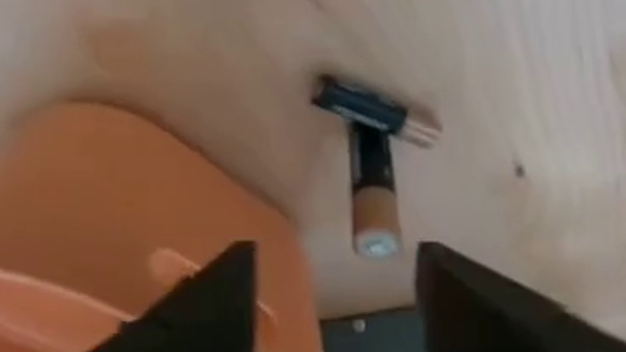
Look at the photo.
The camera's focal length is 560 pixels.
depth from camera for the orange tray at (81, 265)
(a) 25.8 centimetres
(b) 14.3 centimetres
(b)
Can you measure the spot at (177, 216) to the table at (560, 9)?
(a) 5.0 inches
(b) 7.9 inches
(a)
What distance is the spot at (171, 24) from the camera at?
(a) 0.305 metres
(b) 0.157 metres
(b)
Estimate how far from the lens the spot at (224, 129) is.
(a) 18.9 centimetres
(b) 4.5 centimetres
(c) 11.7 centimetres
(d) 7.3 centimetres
(a)
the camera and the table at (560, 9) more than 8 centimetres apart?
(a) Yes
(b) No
(a)
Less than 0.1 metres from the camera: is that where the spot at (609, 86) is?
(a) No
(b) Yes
(a)
